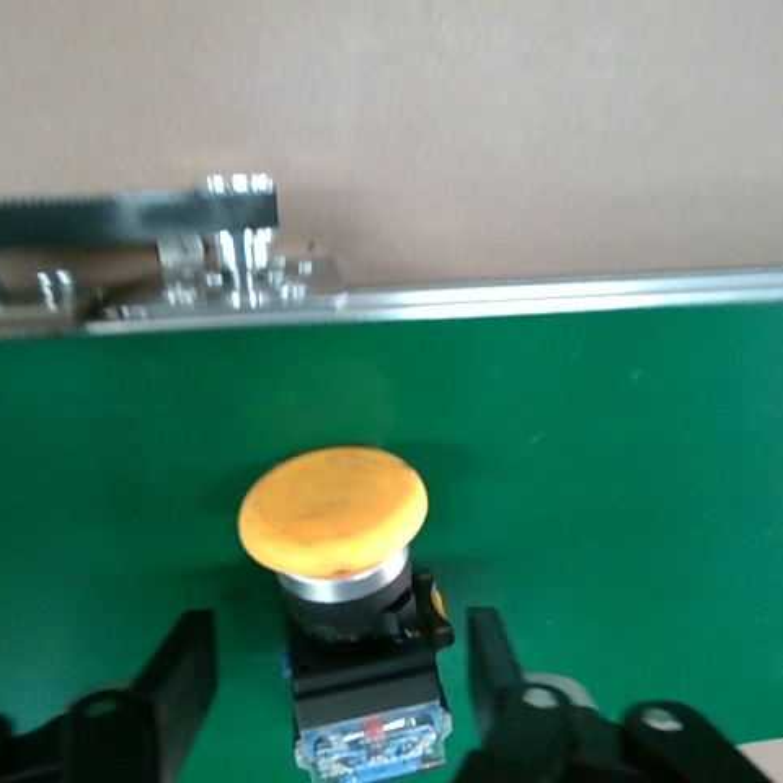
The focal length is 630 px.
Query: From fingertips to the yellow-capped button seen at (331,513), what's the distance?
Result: 4.8cm.
